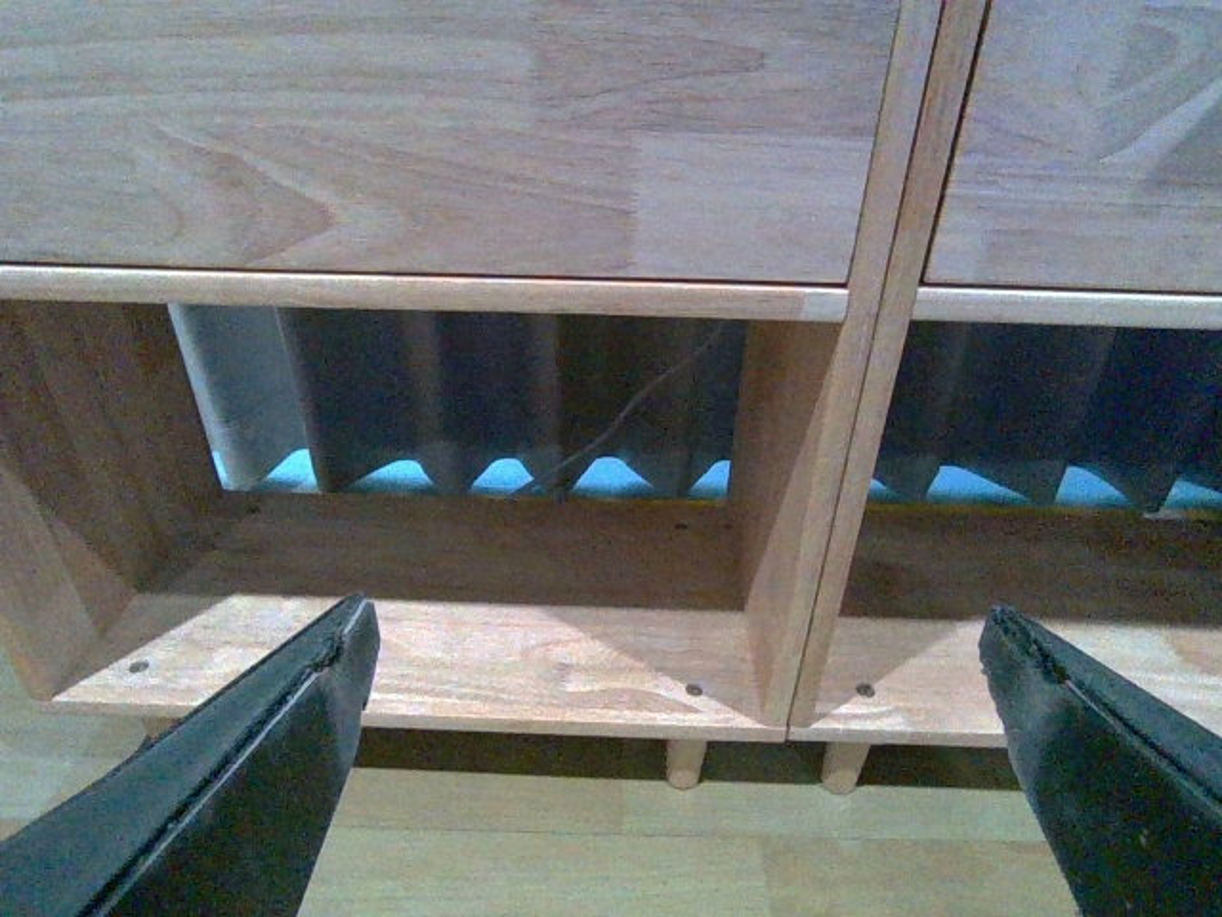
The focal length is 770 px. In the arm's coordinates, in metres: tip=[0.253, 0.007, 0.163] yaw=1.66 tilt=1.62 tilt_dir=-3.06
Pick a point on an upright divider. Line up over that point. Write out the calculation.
Upright divider: pixel (860, 495)
Spot straight below the gripper: below the image
Offset right in the image ~ 0.153 m
Offset up in the image ~ 0.328 m
Image right, in the arm's axes = (cos(yaw), sin(yaw)) = (cos(1.66), sin(1.66)) = (-0.089, 0.996)
Image up, in the arm's axes = (-sin(yaw), cos(yaw)) = (-0.996, -0.089)
Move = offset right * image right + offset up * image up = 0.153 * (-0.089, 0.996) + 0.328 * (-0.996, -0.089) = (-0.340, 0.123) m
New position = tip + move = (0.253, 0.007) + (-0.340, 0.123) = (-0.087, 0.130) m
Length of the move = sqrt((-0.340)**2 + 0.123**2) = 0.362 m
Lined up before moving (within 0.02 m)? 0.362 >= 0.02, so no
